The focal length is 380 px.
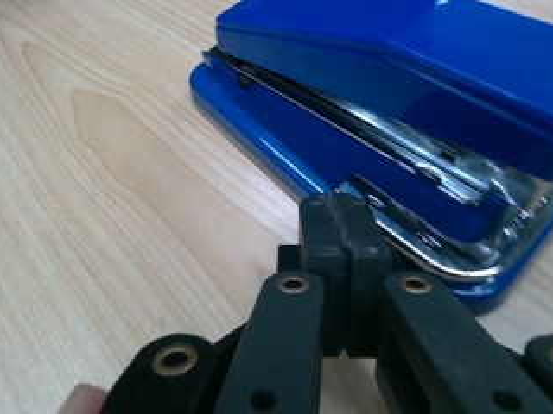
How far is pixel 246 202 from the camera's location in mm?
128

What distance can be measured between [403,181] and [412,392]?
0.166ft

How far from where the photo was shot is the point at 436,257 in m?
0.083

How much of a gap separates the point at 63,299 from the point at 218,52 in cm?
10.5

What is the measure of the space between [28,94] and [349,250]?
17.9 cm

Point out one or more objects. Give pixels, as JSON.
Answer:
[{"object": "blue stapler", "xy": [419, 95]}]

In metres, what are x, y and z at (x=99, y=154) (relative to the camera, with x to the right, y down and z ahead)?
(-0.069, -0.021, 0.153)

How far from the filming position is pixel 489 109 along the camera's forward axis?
7.7 cm

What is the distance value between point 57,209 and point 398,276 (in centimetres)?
12.5

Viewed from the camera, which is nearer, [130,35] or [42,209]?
[42,209]

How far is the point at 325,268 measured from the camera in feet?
0.250

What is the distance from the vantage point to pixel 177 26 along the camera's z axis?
0.190 m

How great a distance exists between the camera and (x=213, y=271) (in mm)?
117

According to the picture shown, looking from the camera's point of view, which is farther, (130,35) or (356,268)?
(130,35)

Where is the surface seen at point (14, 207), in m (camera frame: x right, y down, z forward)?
(-0.097, 0.000, 0.146)

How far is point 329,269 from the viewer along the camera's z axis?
0.076 meters

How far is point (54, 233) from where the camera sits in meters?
0.137
